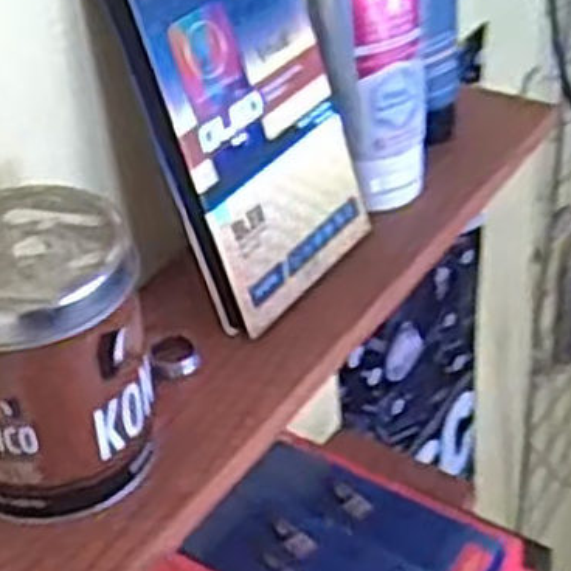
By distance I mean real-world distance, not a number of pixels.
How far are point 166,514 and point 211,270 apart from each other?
0.341 ft

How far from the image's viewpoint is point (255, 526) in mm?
557

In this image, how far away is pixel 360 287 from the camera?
51.9 cm

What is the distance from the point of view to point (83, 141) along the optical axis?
1.500 feet

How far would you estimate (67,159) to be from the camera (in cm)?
45.3

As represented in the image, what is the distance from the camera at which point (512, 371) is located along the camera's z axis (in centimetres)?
103.2

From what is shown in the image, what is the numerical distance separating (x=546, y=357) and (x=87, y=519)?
72.1cm

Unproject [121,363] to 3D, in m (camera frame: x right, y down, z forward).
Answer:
(-0.055, 0.026, 0.387)

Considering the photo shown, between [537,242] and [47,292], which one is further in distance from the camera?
[537,242]

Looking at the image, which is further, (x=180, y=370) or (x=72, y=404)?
(x=180, y=370)

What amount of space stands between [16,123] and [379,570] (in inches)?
10.28

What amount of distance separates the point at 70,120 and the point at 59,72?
0.022 meters

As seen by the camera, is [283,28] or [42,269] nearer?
[42,269]

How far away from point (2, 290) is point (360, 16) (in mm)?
224

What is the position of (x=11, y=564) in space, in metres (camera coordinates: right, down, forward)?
(-0.094, 0.095, 0.396)

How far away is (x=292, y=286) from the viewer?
0.495m

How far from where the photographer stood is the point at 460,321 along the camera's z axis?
879mm

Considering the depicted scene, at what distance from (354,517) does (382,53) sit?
234mm

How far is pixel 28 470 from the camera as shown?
39.5 cm

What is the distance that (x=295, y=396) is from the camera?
0.458 m

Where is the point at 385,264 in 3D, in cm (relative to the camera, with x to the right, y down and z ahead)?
(4.7, -1.0, 53.2)

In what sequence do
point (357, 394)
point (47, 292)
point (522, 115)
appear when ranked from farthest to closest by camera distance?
point (357, 394)
point (522, 115)
point (47, 292)

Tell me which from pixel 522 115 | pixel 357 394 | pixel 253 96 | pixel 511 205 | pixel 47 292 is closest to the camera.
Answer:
pixel 47 292
